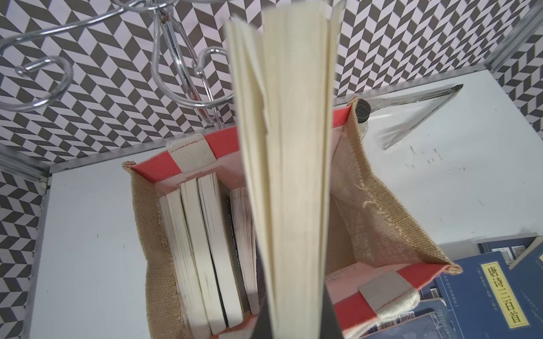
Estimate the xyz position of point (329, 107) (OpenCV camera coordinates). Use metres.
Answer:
(0.016, -0.015, 0.056)

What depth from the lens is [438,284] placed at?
0.33 m

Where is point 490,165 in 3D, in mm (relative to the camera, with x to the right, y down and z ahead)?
(483, -9, 447)

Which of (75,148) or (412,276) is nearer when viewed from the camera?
(412,276)

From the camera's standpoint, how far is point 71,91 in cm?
40.6

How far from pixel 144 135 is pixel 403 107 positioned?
0.67 m

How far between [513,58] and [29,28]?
101.4cm

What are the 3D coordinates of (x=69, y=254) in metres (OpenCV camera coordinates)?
(-0.412, 0.164, 0.435)

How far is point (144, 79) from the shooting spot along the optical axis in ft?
1.38

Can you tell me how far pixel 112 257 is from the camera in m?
0.43

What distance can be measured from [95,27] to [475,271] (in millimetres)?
708

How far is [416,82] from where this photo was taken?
58.1 centimetres

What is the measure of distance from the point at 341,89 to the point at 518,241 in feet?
1.50

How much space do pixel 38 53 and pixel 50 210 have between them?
319 millimetres

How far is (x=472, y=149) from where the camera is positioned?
46.7 centimetres

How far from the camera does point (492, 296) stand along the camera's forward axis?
0.32 m

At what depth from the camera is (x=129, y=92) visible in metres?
0.43

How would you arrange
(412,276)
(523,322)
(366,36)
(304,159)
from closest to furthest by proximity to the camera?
(304,159), (412,276), (523,322), (366,36)

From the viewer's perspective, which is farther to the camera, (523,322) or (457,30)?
(457,30)

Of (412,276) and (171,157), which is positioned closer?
(412,276)

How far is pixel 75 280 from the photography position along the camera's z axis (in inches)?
16.25

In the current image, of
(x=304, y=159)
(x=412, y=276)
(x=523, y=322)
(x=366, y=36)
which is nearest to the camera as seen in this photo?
(x=304, y=159)

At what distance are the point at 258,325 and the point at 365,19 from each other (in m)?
0.52
